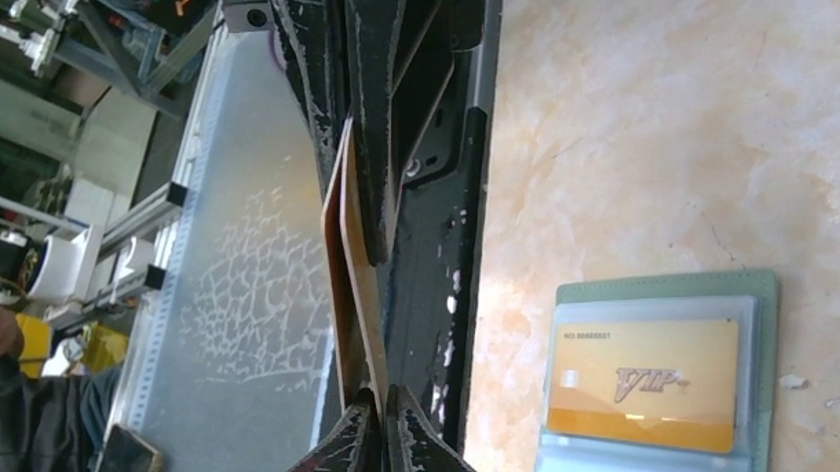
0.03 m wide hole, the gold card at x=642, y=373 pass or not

Nope

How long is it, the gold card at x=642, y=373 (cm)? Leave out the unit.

8.3

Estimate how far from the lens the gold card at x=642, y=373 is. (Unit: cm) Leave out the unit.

26.2

